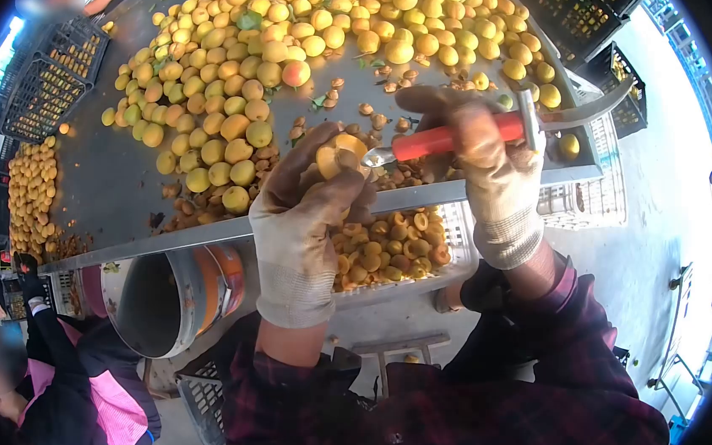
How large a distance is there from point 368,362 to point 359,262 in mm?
366

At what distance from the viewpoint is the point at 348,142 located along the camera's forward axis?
0.198 metres

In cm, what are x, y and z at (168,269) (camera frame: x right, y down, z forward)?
(-35.6, 8.9, 39.2)

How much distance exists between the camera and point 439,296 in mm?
732

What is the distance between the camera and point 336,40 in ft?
1.254

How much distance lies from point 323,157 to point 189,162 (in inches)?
11.32

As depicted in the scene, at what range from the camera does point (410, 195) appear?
1.045 feet

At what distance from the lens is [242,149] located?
1.146ft

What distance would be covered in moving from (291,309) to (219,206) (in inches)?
9.97

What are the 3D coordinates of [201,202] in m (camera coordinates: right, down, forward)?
(-0.245, -0.033, 0.359)

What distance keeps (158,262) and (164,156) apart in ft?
0.668

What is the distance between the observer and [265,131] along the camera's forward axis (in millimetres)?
356

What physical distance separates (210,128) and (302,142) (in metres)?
0.266

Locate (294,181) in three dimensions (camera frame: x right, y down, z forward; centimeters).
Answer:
(-5.0, -3.4, 20.6)

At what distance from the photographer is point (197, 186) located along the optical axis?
0.349 metres

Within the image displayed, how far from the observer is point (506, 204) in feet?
0.477

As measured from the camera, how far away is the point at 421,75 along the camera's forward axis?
0.407 m
